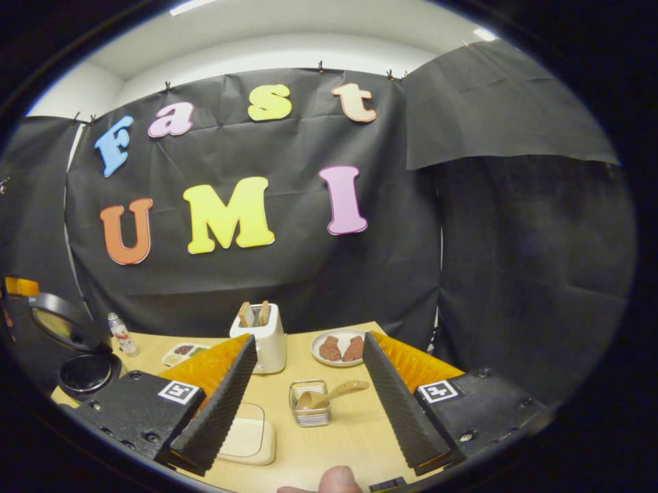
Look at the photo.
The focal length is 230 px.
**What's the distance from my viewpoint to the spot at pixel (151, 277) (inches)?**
~27.3 inches.

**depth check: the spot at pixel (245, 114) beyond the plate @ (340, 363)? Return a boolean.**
True

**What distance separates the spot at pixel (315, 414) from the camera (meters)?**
~0.283 meters.

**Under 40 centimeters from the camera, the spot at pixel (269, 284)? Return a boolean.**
False

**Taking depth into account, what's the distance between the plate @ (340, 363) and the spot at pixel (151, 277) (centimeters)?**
~82.3 centimeters.

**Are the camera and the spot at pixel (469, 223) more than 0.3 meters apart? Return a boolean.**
True

